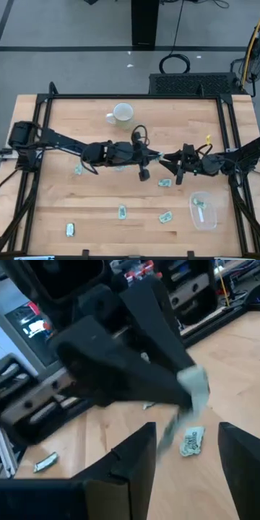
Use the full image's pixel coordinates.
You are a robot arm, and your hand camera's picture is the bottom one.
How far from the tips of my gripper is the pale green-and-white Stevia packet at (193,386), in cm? Around 2.2 centimeters, I'd say.
